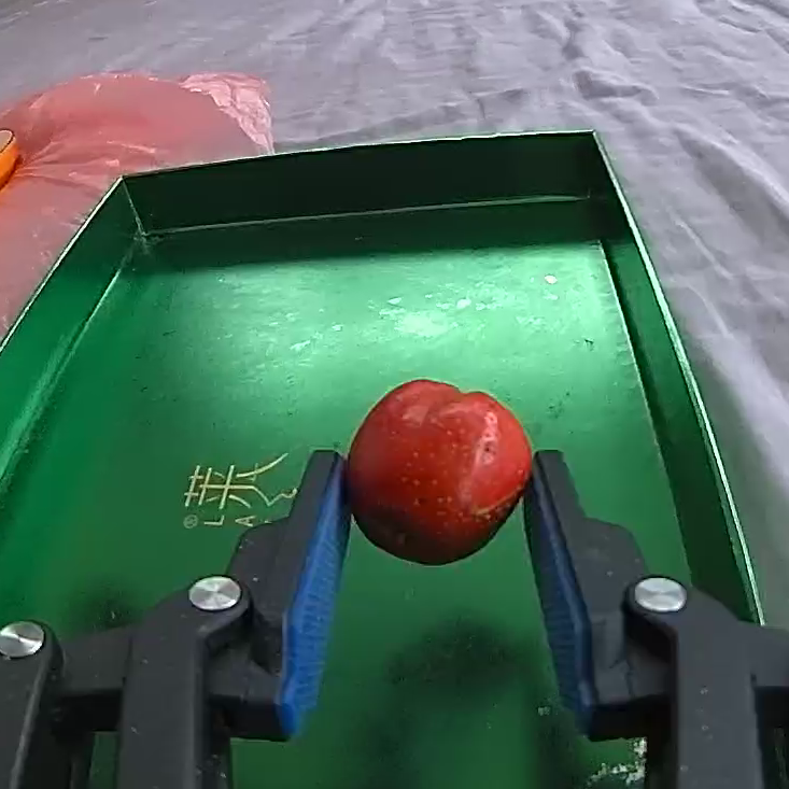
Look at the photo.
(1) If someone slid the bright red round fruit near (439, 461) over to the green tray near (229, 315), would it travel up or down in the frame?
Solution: up
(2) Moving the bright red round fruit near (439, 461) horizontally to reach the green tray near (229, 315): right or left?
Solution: left
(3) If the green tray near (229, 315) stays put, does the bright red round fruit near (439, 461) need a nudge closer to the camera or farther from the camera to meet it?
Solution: farther
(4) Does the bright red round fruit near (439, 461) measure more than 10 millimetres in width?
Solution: yes
